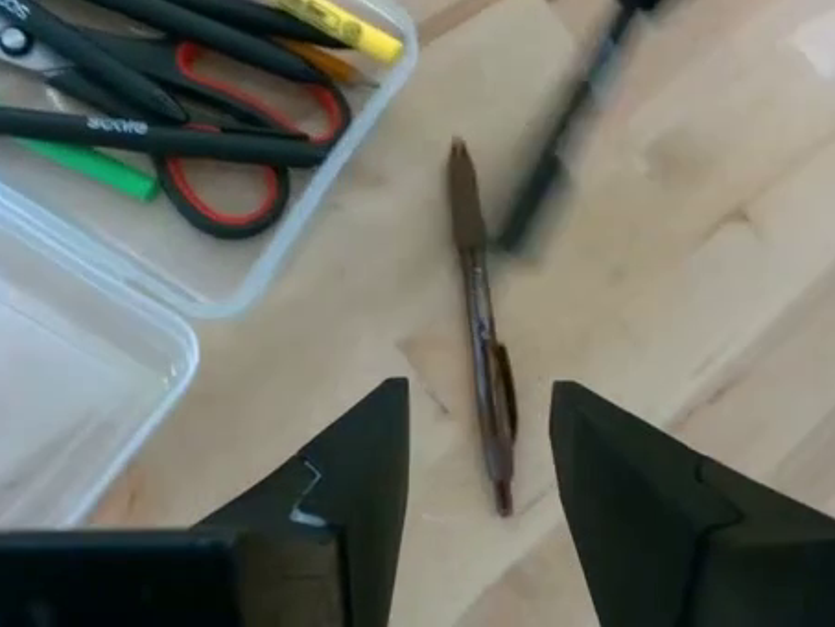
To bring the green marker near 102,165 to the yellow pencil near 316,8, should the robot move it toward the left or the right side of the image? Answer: right
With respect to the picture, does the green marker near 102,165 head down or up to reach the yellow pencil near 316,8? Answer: up
